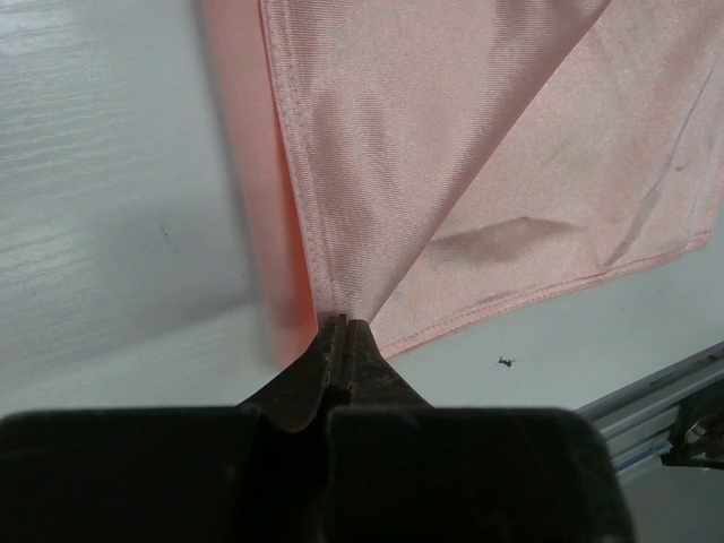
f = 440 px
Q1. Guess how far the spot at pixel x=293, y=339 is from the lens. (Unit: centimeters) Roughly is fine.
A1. Close to 18 centimeters.

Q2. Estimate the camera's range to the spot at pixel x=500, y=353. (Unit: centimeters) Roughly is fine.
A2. That's 24 centimeters.

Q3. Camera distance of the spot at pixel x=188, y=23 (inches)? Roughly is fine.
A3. I'd estimate 5 inches.

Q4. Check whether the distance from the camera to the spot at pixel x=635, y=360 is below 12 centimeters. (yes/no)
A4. No

